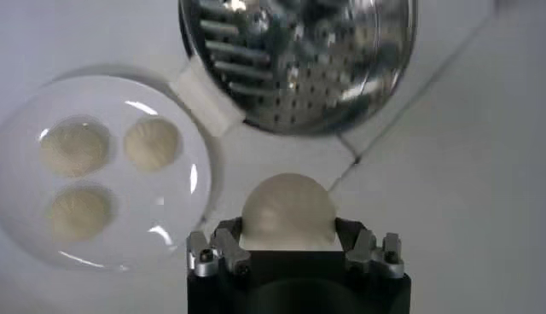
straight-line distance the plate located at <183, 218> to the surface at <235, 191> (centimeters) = 10
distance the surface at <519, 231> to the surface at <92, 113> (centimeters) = 111
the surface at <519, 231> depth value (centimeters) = 83
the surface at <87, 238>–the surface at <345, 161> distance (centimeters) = 49
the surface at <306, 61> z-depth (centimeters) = 40
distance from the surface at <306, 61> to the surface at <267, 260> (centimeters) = 31
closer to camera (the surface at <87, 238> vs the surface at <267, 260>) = surface at <267, 260>
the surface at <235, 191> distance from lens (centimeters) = 54
